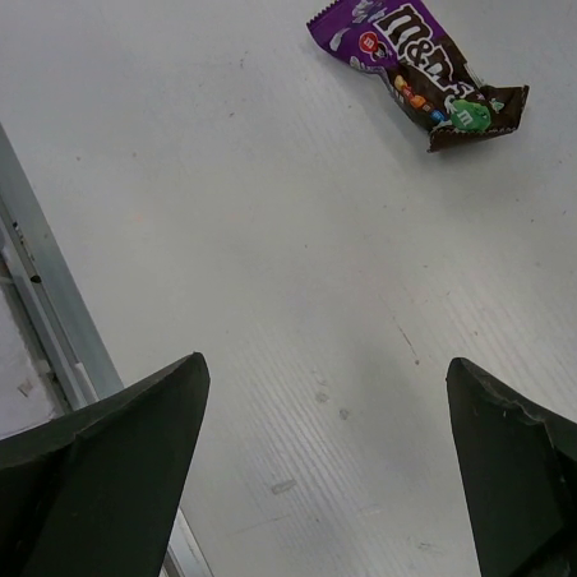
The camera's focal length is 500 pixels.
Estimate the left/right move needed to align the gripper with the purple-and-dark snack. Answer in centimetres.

right 2.8

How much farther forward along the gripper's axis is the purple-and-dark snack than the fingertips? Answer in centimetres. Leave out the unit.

19.8

